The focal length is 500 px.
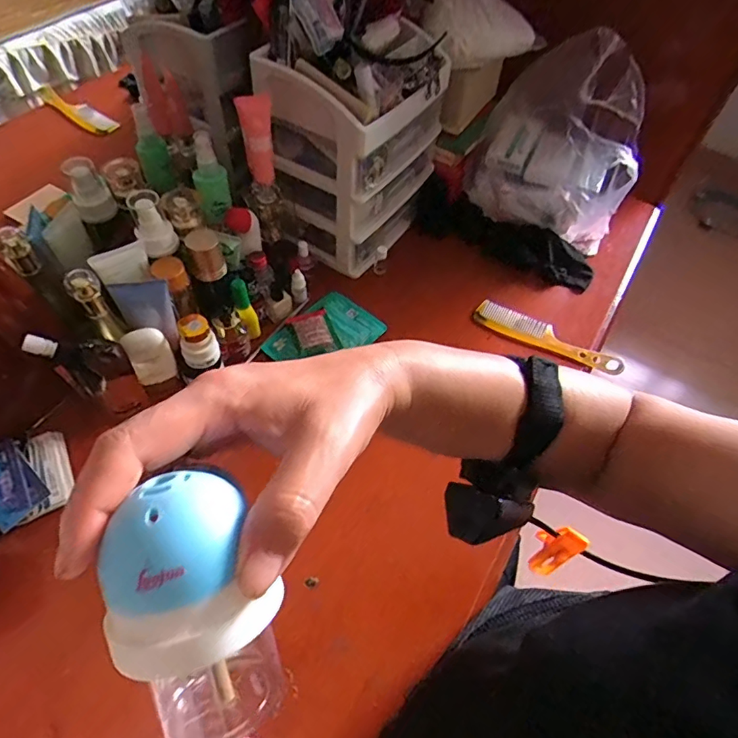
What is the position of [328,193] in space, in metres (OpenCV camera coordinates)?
(-0.054, -0.237, 0.676)

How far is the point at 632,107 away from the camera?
0.759m

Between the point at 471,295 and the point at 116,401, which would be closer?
the point at 116,401

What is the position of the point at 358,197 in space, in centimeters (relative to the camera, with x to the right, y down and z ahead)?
(-1.3, -22.5, 65.8)

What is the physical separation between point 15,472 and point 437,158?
0.731m

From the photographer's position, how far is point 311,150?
643 mm

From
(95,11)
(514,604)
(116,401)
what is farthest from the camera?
(95,11)

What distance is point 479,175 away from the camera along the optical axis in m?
0.837

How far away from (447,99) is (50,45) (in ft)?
6.498

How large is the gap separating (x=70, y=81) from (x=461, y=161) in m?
1.971

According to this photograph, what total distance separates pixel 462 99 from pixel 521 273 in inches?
11.18

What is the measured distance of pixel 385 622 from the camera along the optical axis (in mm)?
486

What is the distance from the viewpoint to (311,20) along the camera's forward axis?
60.5 cm

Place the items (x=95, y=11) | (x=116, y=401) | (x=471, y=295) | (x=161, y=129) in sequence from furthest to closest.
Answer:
(x=95, y=11)
(x=471, y=295)
(x=161, y=129)
(x=116, y=401)

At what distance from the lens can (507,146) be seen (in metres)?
0.799

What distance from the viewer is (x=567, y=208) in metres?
0.794

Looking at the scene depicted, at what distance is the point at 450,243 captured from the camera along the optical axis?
2.844 ft

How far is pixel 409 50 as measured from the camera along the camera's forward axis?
0.728m

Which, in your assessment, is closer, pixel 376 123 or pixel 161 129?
pixel 376 123

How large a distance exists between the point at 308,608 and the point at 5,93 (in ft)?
6.904

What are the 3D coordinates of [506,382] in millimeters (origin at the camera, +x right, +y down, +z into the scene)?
(76, 7, 276)

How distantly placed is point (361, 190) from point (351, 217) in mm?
44

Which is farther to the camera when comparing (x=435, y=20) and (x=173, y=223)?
(x=435, y=20)
